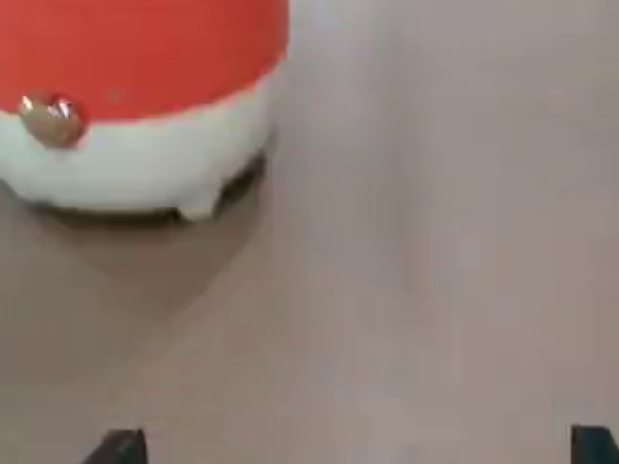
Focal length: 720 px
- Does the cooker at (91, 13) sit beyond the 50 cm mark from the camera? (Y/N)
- N
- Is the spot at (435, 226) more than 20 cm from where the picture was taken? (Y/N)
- Y
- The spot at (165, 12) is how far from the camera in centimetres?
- 31.8 cm
